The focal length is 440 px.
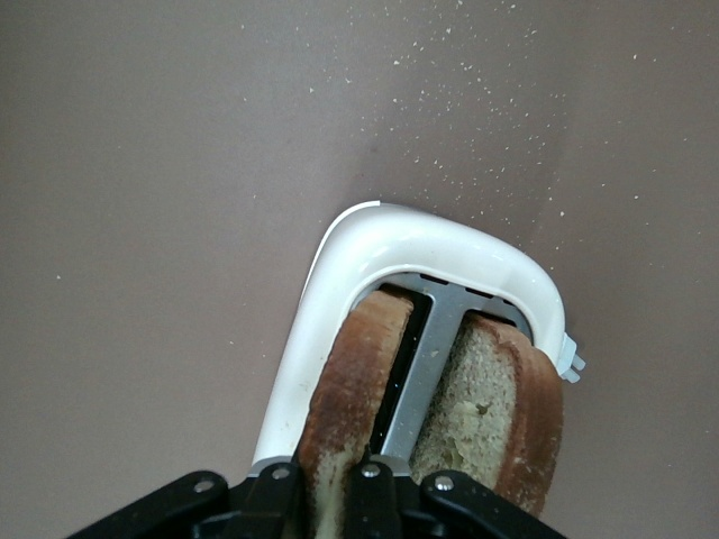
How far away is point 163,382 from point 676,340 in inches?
17.43

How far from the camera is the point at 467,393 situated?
0.597 ft

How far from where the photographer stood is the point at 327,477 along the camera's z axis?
0.12m

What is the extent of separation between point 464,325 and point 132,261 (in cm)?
26.8

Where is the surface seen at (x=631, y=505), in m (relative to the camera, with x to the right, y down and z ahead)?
(0.253, 0.219, 0.408)

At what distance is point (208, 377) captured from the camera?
0.36 m

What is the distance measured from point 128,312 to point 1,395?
0.13 meters

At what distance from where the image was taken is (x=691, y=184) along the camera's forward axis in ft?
1.17

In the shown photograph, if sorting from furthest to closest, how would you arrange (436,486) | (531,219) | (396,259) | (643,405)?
(643,405), (531,219), (396,259), (436,486)

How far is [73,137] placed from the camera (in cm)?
32.0

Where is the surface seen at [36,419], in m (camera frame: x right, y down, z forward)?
(-0.271, 0.120, 0.357)

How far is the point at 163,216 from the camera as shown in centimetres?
33.4

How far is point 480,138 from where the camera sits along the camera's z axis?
1.109ft

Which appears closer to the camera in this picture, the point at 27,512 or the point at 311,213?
the point at 311,213

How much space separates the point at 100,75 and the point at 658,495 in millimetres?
596

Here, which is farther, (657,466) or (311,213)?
(657,466)

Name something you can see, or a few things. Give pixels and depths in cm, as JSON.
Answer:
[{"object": "toaster", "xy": [382, 230], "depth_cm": 18.9}]

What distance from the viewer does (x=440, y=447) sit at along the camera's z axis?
0.19 meters
